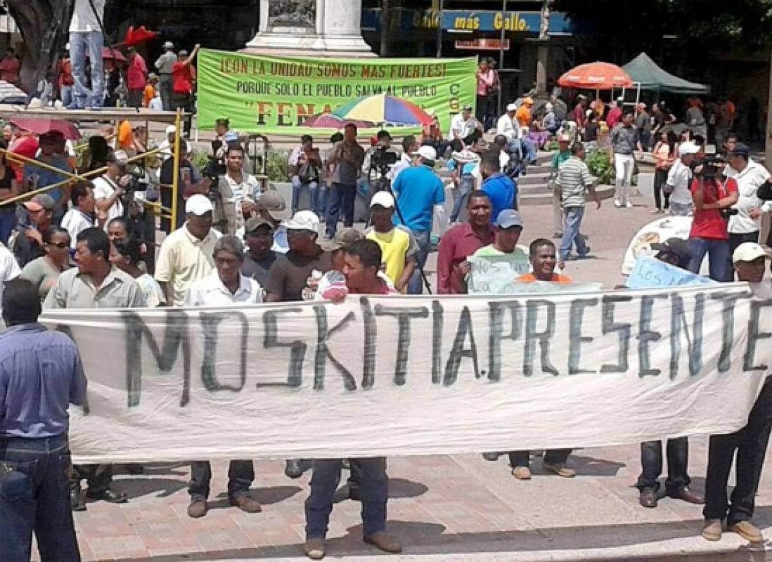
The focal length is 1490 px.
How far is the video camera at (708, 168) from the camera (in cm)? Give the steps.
Edges: (691, 167), (724, 167)
Physical span ≈ 32.2 cm
Span in the image = 724 − 691 = 33 px
Distance from the camera = focal length × physical span / span in the image = 1490 × 32.2 / 33 = 1453.9 cm
